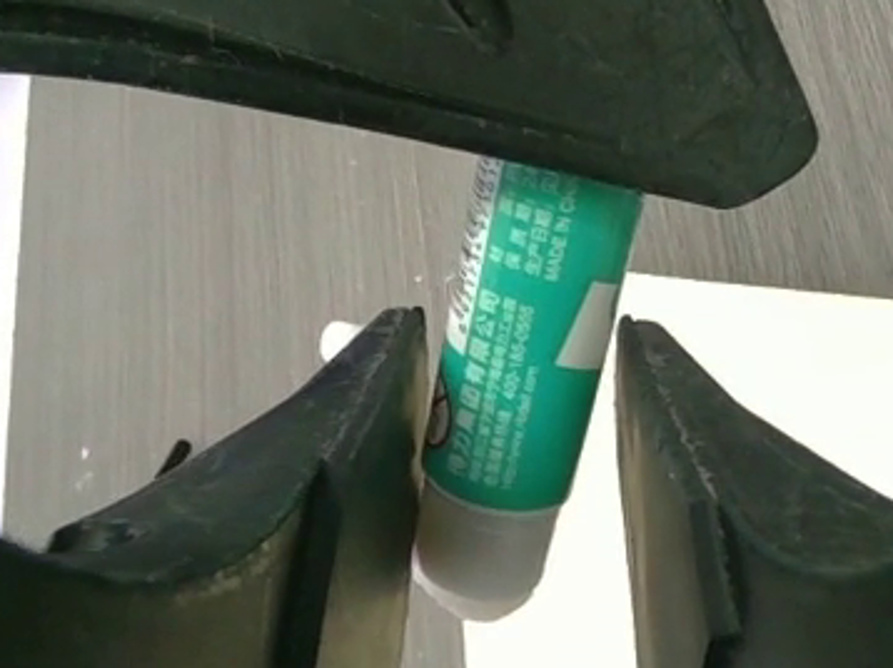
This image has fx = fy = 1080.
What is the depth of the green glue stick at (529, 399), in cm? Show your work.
Actual size: about 1.8 cm
Opposite edges: (438, 381), (590, 411)
Apparent size = sqrt((590 - 438)^2 + (411 - 381)^2) = 155 px
Depth = focal length * actual size / apparent size = 1080 * 1.8 / 155 = 12.5 cm
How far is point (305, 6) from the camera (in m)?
0.091
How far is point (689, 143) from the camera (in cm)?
10.6
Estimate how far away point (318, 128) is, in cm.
58.7
